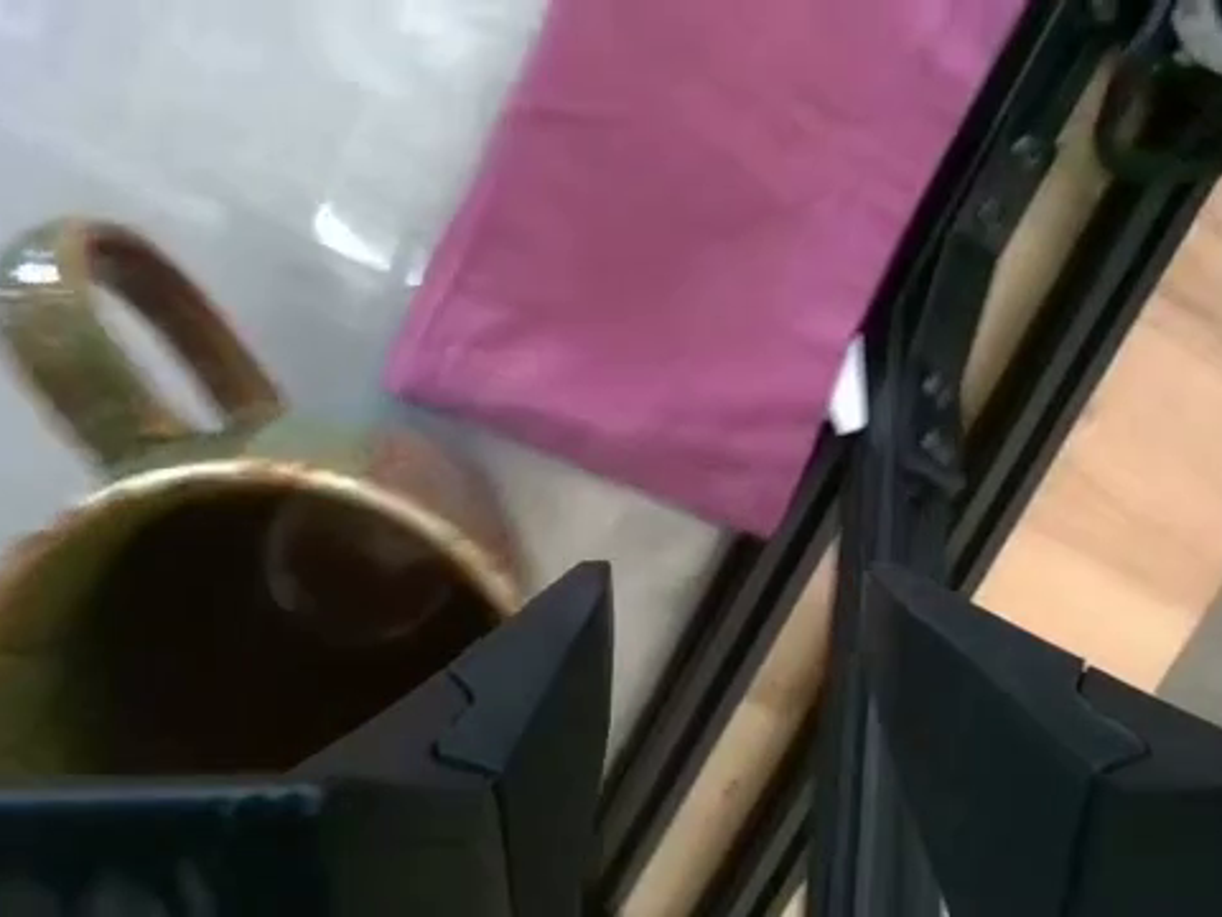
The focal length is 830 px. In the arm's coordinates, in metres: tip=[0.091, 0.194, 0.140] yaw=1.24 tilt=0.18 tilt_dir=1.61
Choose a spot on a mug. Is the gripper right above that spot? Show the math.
Mug: at (202, 612)
Spot straight below the gripper: (635, 379)
Gap right in the picture ≈ -0.120 m
Gap up in the picture ≈ -0.053 m
Picture right, in the arm's axes = (cos(yaw), sin(yaw)) = (cos(1.24), sin(1.24)) = (0.325, 0.946)
Picture up, in the arm's axes = (-sin(yaw), cos(yaw)) = (-0.946, 0.325)
Move = gap right × picture right + gap up × picture up = -0.120 × (0.325, 0.946) + (-0.053) × (-0.946, 0.325) = (0.011, -0.131) m
New position = tip + move = (0.091, 0.194) + (0.011, -0.131) = (0.102, 0.063) m
Distance to move = √(0.011² + (-0.131)²) = 0.131 m
Lined up (within 0.02 m)? 0.131 ≥ 0.02, so no
